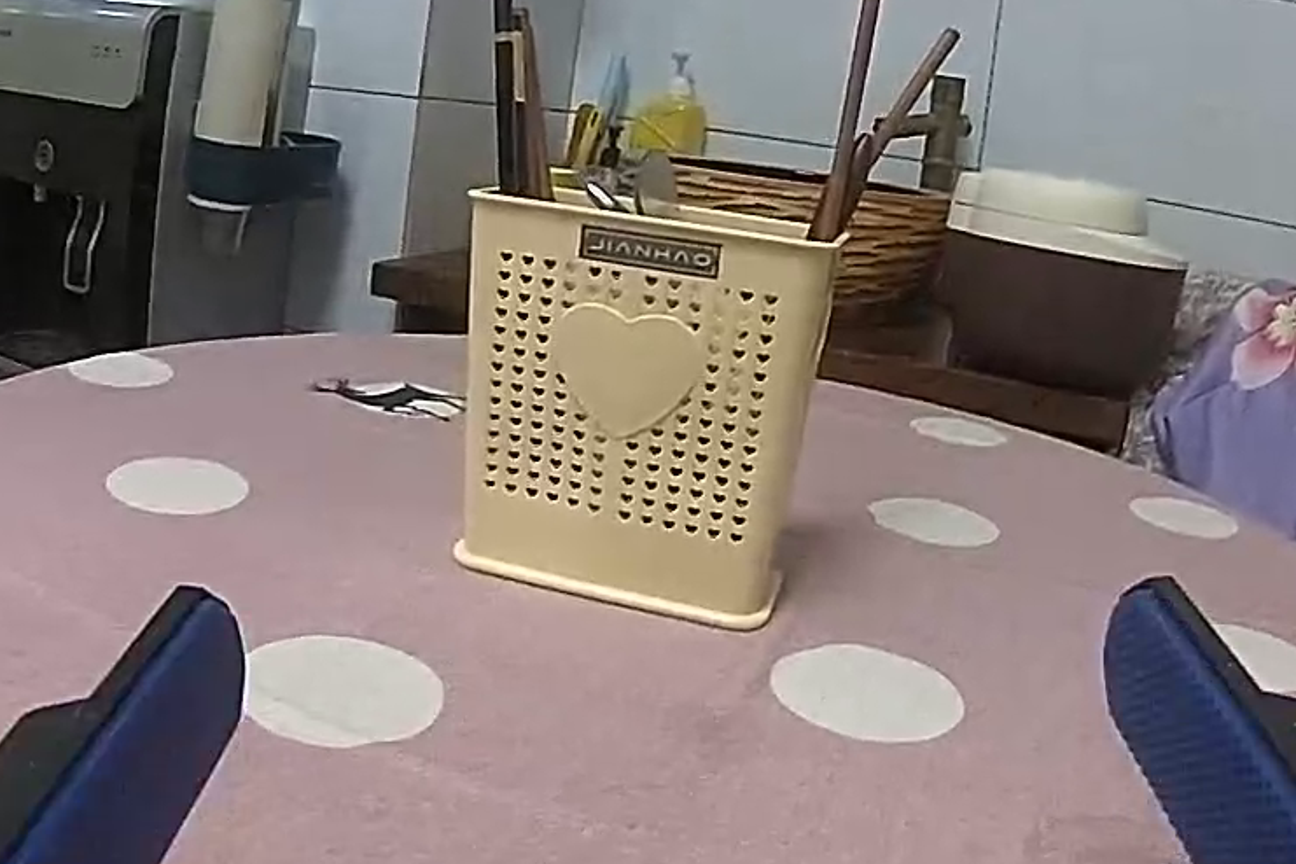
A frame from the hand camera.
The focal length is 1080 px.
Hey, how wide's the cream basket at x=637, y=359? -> Something like 131 mm.
